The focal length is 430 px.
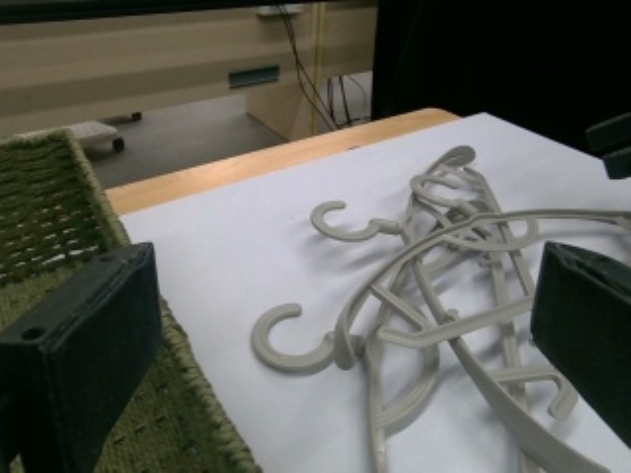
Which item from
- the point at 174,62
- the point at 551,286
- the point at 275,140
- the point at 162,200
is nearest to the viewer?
the point at 551,286

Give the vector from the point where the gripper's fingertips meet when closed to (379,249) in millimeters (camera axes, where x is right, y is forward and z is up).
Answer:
(55, 298, -5)

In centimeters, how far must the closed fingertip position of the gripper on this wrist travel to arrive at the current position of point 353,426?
18.9

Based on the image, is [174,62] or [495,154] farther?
[174,62]

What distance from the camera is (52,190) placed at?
0.326 meters

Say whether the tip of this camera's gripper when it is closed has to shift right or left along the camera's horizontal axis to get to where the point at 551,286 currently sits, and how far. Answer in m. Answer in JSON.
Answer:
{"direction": "right", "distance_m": 0.043}

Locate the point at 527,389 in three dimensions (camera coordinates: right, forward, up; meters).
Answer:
(0.144, 0.295, -0.104)

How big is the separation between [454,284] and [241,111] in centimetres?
207.2

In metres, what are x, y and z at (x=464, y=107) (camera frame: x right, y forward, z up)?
(0.503, 1.461, 0.438)

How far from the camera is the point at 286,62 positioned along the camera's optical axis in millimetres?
1644

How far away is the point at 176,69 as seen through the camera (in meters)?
1.417

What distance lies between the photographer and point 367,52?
5.985ft

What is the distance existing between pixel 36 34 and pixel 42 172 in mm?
1121

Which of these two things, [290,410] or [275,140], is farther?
[275,140]

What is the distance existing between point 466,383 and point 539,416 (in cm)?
4.7

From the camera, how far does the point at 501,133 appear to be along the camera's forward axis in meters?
0.657

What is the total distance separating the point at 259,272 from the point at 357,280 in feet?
0.283

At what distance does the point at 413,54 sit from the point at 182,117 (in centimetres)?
120.8

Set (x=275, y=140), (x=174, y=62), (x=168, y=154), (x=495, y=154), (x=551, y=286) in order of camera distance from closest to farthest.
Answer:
(x=551, y=286)
(x=495, y=154)
(x=174, y=62)
(x=168, y=154)
(x=275, y=140)

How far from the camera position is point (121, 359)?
7.5 centimetres

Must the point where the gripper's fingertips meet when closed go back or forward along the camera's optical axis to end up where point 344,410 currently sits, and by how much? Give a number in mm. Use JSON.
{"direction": "forward", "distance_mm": 161}

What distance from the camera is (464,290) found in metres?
0.372

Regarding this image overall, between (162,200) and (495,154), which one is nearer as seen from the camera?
(162,200)

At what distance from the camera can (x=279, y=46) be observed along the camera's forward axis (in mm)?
1590

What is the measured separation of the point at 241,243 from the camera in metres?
0.407

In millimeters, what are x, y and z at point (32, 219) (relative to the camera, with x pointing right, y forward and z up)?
(-223, 328, 13)

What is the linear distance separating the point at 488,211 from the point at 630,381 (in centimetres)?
42.2
